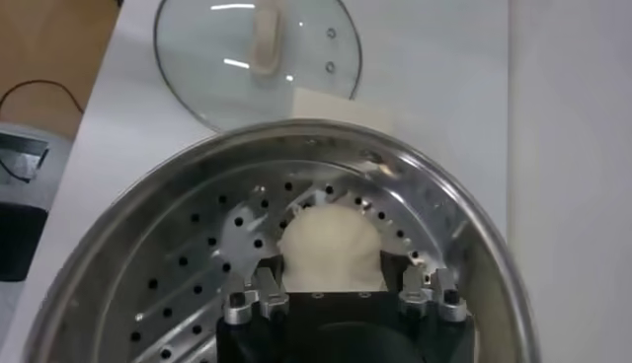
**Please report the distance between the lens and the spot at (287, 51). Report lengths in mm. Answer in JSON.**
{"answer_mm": 465}

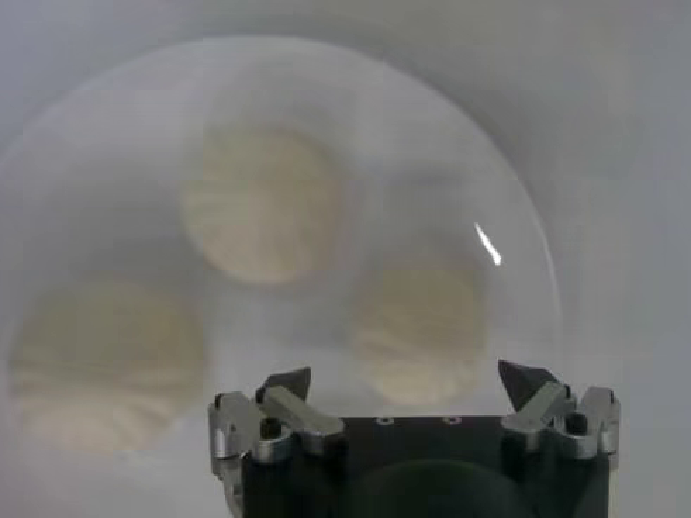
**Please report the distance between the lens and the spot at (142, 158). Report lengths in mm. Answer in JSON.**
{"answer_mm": 238}

